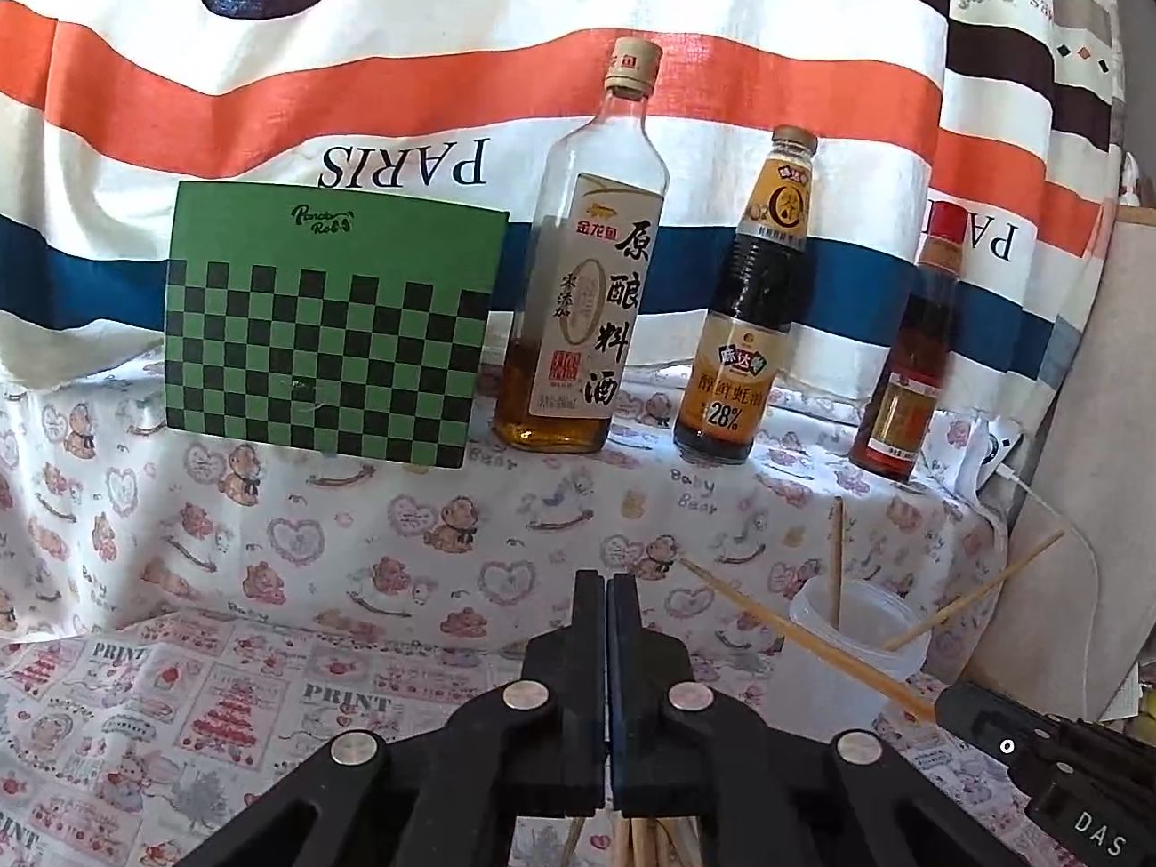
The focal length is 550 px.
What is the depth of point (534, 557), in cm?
33.0
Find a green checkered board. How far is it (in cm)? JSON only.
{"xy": [334, 360], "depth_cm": 24.0}
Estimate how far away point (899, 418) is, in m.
0.418
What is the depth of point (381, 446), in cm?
26.4
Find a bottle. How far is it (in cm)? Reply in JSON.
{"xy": [606, 179], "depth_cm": 27.0}
